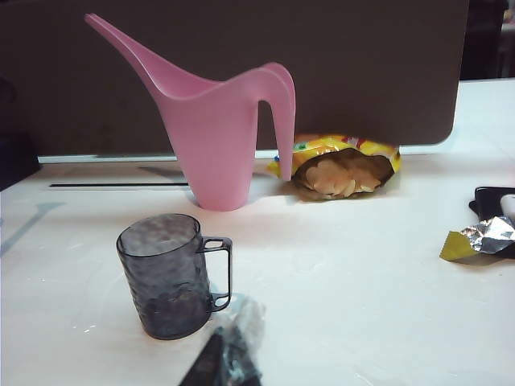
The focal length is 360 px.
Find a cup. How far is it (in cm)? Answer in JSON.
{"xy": [158, 240], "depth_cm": 37.7}
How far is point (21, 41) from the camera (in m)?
0.74
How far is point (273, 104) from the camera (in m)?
0.49
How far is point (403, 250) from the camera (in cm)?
44.9
